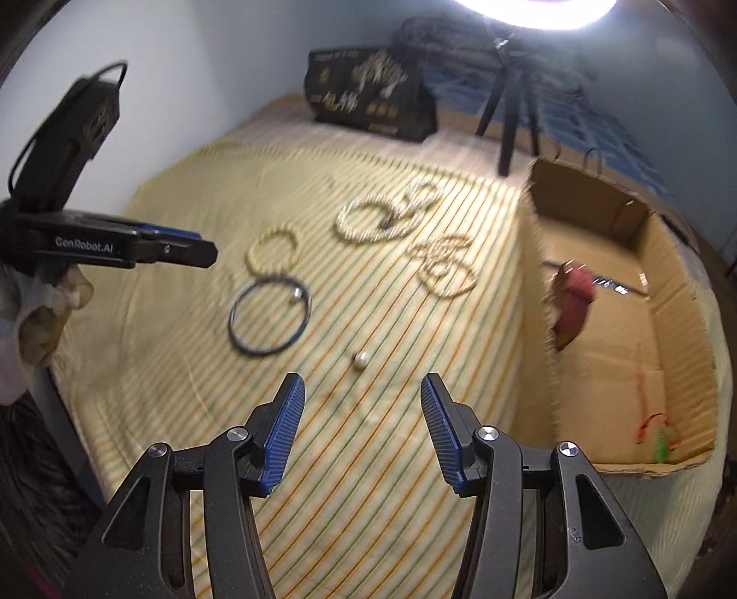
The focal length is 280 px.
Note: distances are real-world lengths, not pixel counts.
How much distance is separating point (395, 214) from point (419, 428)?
0.619ft

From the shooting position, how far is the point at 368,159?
32.8 centimetres

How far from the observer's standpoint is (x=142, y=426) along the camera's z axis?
0.165 m

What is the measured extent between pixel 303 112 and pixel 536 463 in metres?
0.647

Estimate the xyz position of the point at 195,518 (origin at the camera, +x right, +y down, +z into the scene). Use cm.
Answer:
(-11.9, 15.1, 13.2)

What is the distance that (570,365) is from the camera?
0.157 meters

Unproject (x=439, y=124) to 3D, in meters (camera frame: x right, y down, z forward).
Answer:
(0.130, -0.310, 0.401)

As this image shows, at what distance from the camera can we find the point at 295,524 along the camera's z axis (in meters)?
0.129

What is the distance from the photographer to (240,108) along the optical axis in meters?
0.481

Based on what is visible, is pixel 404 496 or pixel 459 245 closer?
pixel 404 496

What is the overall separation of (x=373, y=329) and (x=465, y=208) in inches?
6.41

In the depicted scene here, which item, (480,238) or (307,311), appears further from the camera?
(480,238)

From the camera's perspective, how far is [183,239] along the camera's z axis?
0.151 metres

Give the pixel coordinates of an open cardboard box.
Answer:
(681, 322)

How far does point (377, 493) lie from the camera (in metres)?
0.137

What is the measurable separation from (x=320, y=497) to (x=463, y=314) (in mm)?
155

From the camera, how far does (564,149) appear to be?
0.358 m

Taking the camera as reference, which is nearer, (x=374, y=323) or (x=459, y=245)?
(x=374, y=323)
